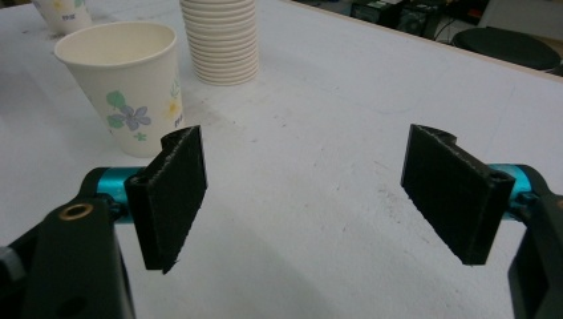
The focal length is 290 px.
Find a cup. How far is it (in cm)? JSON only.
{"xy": [108, 52], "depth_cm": 21.6}
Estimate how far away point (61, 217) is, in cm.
6.6
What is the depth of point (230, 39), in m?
0.274
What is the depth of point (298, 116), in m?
0.267
